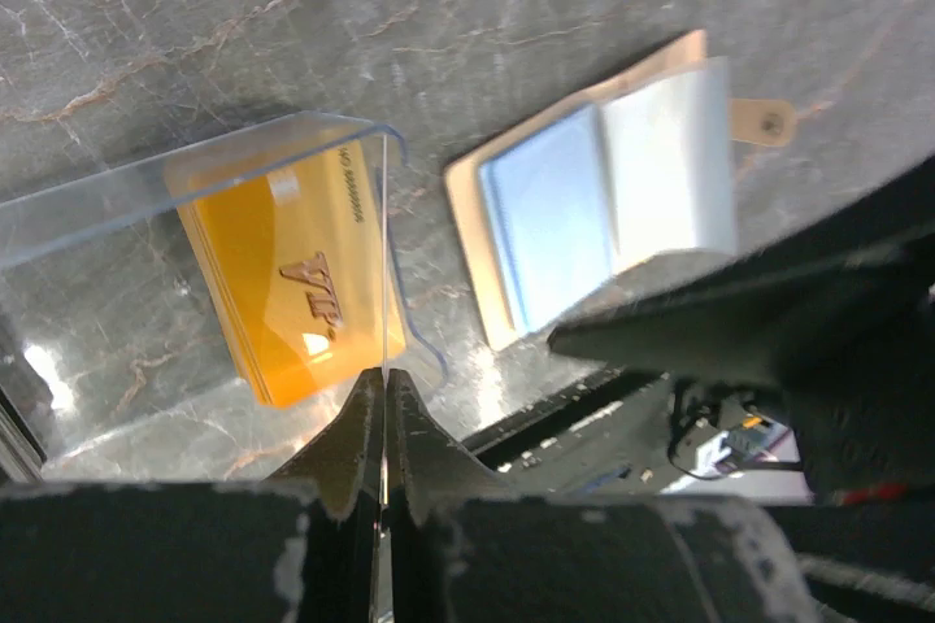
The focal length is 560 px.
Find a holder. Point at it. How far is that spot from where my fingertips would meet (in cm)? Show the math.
Where the fingertips would meet: at (385, 383), depth ≈ 14.9 cm
Holder: at (466, 195), depth ≈ 24.1 cm
Forward = object depth - fingertip depth = 24.1 - 14.9 = 9.2 cm
Right of the fingertips ≈ 3.3 cm
Down from the fingertips ≈ -6.9 cm
Distance = √(forward² + right² + down²) = √(9.2² + 3.3² + (-6.9)²) = 12.0 cm
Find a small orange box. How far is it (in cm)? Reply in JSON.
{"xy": [295, 279], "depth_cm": 18.3}
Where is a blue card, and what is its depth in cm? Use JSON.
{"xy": [540, 214], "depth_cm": 25.6}
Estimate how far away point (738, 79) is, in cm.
30.5
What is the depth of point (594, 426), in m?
0.362
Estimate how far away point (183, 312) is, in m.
0.209
